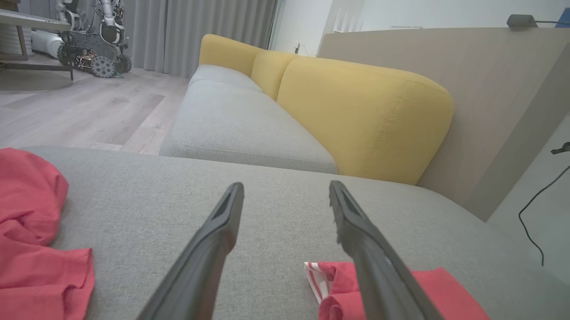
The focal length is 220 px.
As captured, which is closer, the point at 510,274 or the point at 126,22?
the point at 510,274

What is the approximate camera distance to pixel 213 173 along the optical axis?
0.400 meters

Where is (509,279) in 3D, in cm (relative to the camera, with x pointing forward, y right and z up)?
(35.0, 38.5, -18.9)

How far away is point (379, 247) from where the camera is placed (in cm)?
6.8

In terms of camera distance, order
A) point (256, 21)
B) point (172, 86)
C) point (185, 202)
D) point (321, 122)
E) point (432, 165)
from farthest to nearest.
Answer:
point (256, 21)
point (172, 86)
point (321, 122)
point (432, 165)
point (185, 202)

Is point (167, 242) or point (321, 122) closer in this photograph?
point (167, 242)

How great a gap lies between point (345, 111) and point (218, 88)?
746mm

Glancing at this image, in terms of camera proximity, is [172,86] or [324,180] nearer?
[324,180]

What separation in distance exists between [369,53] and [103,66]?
8.029 feet

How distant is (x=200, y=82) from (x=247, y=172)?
1.134 m

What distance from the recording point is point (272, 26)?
3.206 m

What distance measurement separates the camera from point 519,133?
60.8 cm

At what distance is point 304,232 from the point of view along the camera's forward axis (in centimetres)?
30.9

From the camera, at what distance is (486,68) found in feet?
2.227

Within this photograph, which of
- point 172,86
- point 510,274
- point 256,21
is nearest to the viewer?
point 510,274

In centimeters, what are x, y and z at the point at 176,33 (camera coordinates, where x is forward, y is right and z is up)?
(292.9, -149.2, 188.2)

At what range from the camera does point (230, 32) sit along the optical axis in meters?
3.105

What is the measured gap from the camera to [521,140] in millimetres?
624

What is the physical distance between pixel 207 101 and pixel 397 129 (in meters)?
0.726

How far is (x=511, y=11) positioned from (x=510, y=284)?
3.509ft

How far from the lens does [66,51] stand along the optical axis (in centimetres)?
200.9

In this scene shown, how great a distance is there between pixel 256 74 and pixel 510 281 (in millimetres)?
2387

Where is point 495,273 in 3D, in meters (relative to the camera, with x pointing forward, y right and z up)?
(0.356, 0.362, -0.179)
